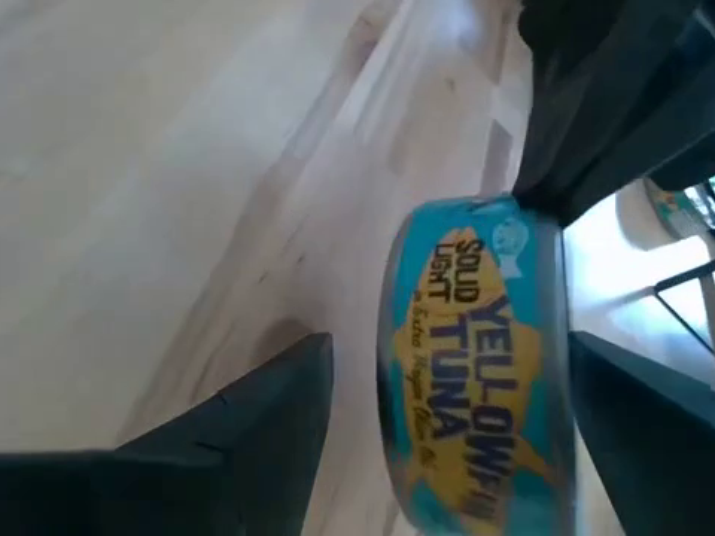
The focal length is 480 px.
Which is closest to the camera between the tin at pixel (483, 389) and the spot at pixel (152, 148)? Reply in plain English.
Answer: Pretty sure it's the tin at pixel (483, 389).
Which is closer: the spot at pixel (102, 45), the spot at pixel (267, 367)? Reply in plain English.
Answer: The spot at pixel (267, 367) is nearer.
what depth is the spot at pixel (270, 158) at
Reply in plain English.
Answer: Roughly 18.1cm.
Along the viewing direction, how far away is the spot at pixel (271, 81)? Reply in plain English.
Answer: Maybe 19.8cm.
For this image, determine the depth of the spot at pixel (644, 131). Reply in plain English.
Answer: It's roughly 9.3cm from the lens.
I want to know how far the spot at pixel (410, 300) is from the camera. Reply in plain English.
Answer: About 9.6cm.
